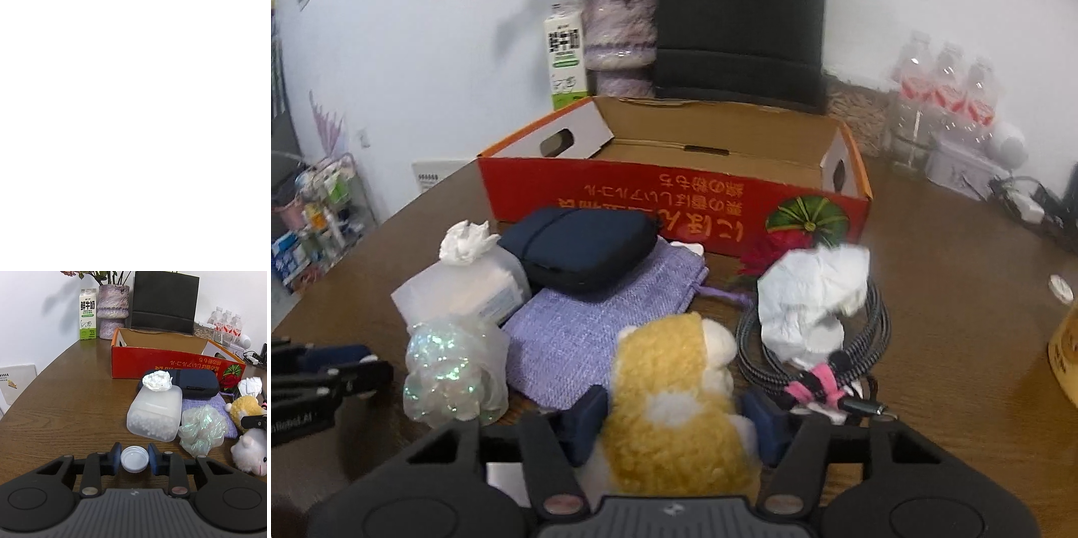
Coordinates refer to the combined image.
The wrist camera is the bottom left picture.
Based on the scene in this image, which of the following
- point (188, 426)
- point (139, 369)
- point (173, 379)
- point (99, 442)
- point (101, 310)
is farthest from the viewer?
point (101, 310)

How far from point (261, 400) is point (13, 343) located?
1.22m

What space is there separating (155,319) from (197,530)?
649 mm

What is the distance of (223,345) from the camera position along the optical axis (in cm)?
57.5

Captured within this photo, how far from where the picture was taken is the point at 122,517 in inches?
1.70

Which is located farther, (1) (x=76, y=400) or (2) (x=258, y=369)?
(2) (x=258, y=369)

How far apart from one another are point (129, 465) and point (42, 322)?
861mm

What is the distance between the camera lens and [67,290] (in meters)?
0.54

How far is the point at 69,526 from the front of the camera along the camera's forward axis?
0.116 ft

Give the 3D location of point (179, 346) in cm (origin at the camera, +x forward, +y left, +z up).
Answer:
(50.1, -16.3, 20.7)

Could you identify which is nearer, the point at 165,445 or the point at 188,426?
the point at 188,426

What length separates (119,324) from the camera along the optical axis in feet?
1.89

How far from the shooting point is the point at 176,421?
17.8cm

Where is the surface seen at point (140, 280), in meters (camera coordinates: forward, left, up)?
(0.455, -0.026, 0.487)

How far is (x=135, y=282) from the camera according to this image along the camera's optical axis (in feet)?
1.52

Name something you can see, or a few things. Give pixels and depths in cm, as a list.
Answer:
- plush toy (253, 451): 13.7 cm
- translucent container (155, 415): 18.0 cm
- brown table (64, 415): 22.7 cm
- milk carton (88, 314): 54.8 cm
- iridescent bag (202, 433): 15.4 cm
- white bottle cap (134, 459): 12.5 cm

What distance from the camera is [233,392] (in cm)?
28.3

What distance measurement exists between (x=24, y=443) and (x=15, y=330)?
877 millimetres
